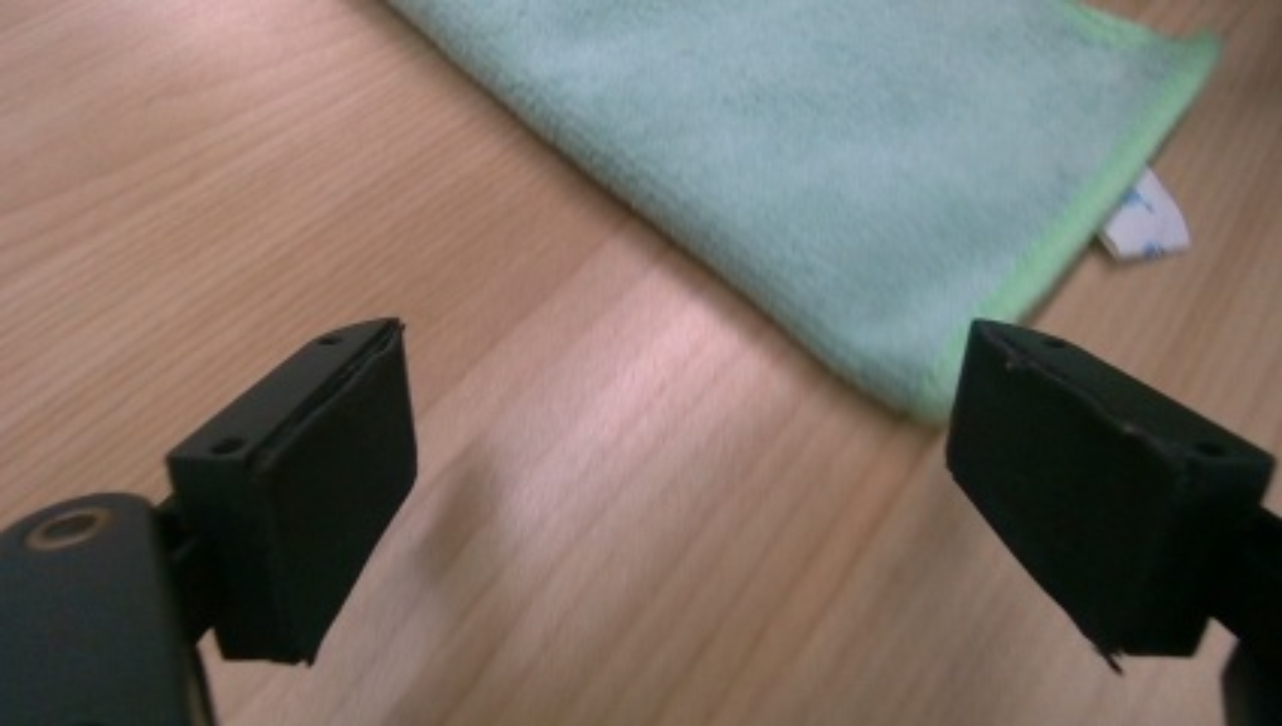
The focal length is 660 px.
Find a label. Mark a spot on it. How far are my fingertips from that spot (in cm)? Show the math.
Where the fingertips would meet: at (670, 334), depth ≈ 10.8 cm
Label: at (1144, 219), depth ≈ 13.7 cm
Ahead = object depth - fingertip depth = 13.7 - 10.8 = 2.9 cm
Right of the fingertips ≈ 10.2 cm
Down from the fingertips ≈ -2.6 cm
Straight-line distance = √(ahead² + right² + down²) = √(2.9² + 10.2² + (-2.6)²) = 10.9 cm
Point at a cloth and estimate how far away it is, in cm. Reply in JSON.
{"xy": [848, 137], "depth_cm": 14.3}
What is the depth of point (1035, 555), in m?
0.08
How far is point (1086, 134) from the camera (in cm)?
14.5
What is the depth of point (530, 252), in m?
0.14
